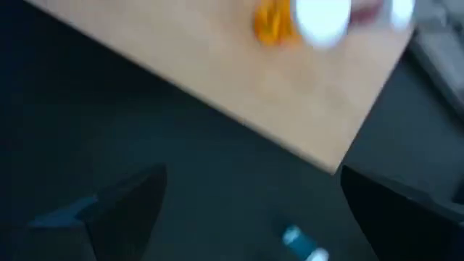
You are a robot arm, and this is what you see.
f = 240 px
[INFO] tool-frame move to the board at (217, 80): Left by 25 mm, up by 27 mm, forward by 118 mm.
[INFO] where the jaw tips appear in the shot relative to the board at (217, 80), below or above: Below.
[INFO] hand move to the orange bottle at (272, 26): Right by 23 mm, up by 73 mm, forward by 127 mm.
